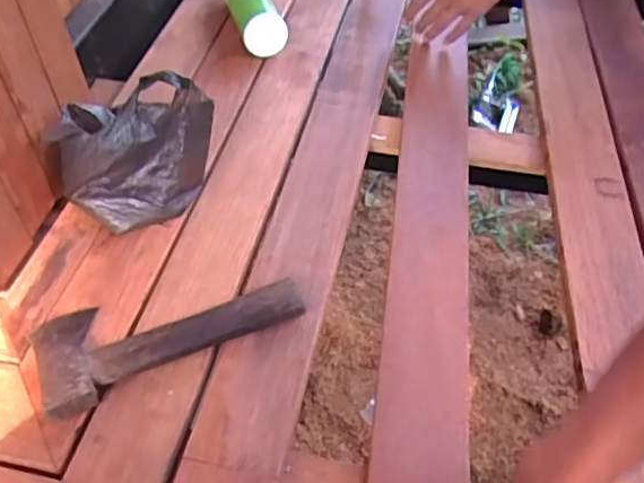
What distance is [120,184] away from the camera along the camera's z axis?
73.7 centimetres

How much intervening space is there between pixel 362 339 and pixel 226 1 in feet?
2.836

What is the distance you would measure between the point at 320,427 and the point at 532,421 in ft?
1.507

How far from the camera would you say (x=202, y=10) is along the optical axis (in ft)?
3.345

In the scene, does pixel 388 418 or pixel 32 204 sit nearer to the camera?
pixel 388 418

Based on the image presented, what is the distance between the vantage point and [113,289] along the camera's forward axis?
688 millimetres

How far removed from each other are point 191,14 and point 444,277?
24.17 inches

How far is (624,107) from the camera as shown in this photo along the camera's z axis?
860 mm

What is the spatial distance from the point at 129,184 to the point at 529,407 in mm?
1047

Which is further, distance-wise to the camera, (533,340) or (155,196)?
(533,340)

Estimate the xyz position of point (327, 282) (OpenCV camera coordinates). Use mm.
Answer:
(5, 44, 693)

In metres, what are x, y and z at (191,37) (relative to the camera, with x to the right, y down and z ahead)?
(-0.203, -0.318, 0.994)

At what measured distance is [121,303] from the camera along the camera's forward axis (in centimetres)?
67.7

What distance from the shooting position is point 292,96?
0.908m

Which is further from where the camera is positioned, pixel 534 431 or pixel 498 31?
pixel 498 31

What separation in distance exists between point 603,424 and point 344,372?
3.600ft

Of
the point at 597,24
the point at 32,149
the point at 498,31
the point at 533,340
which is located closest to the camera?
the point at 32,149

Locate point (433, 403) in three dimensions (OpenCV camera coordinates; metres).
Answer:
(0.105, 0.153, 0.610)

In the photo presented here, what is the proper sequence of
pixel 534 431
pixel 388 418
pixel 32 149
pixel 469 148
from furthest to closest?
pixel 534 431, pixel 469 148, pixel 32 149, pixel 388 418

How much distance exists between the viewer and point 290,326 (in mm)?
653

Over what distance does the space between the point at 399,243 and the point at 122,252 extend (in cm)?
31.0

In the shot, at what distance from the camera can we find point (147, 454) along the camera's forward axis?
571 millimetres

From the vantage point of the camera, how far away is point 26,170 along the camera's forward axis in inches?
27.07
